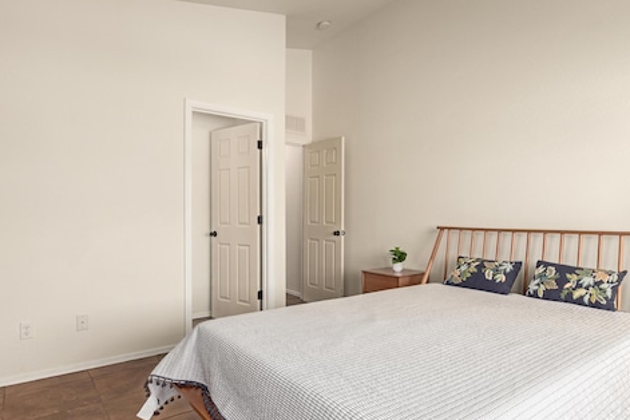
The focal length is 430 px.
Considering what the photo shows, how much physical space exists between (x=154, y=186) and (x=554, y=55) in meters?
3.12

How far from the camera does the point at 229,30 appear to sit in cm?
380

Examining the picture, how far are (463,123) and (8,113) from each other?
3314 mm

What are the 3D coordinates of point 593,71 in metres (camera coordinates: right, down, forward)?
(1.82, -0.90, 2.71)

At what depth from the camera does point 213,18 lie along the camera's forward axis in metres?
3.72

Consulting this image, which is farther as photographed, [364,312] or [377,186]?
[377,186]

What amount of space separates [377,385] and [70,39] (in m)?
3.17

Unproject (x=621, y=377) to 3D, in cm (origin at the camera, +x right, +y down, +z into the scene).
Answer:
(120, 66, 161)

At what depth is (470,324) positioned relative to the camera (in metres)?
2.07

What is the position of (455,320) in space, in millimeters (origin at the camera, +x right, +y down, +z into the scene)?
(724, 567, 2151)

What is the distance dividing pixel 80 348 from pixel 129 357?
0.35 meters

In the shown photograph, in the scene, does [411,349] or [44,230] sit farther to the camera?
[44,230]

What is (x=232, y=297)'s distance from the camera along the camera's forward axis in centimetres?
431

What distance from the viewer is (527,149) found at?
308 cm

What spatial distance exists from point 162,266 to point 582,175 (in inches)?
125

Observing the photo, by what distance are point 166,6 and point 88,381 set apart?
2.86 metres

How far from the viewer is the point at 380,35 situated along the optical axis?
4340 mm

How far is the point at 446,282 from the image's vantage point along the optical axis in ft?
10.7

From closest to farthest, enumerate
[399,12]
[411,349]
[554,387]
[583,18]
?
[554,387] < [411,349] < [583,18] < [399,12]

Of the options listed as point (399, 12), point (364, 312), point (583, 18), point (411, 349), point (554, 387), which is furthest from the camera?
point (399, 12)

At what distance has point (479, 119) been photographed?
3408 mm

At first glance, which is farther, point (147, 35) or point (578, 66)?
point (147, 35)

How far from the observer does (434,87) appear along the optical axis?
3.78m
